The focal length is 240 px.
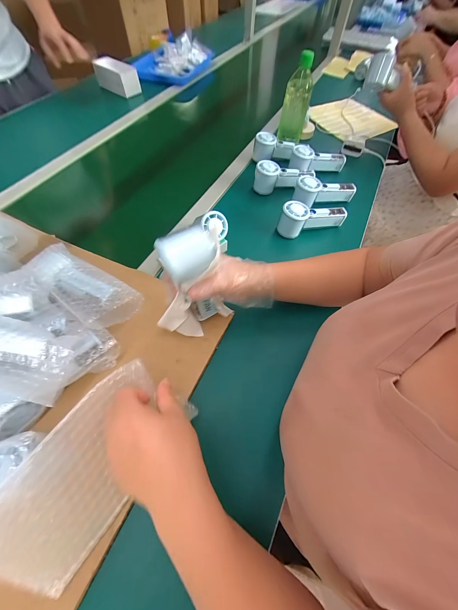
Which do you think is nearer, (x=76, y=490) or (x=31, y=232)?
(x=76, y=490)

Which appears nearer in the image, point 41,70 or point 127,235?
point 41,70

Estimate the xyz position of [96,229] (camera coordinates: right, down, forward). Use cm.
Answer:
(-74.9, -42.9, 136.4)

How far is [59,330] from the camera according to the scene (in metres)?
0.354

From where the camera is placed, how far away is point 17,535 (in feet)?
0.725

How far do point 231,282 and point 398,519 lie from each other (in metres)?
0.254

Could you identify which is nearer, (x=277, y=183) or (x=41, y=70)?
(x=277, y=183)

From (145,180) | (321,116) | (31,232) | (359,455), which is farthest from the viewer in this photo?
(145,180)

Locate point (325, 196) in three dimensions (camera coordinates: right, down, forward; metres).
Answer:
(0.230, -0.257, 0.571)

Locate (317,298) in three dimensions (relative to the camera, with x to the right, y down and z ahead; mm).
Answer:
(145, -10, 395)

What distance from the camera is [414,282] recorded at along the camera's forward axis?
0.809 ft

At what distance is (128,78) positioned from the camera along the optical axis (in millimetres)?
829

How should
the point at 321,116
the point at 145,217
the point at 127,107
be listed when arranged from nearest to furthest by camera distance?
the point at 321,116, the point at 127,107, the point at 145,217

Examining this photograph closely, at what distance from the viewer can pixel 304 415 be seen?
0.232m

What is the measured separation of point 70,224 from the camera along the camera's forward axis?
50.44 inches

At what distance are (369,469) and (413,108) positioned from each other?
3.099ft

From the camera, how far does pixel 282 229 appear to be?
0.520 meters

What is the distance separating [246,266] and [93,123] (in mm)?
1053

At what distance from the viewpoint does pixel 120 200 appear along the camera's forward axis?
4.313ft

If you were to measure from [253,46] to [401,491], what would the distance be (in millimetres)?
1975

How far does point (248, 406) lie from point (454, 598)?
284 millimetres

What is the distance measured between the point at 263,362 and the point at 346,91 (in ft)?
4.031

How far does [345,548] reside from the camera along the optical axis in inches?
6.94
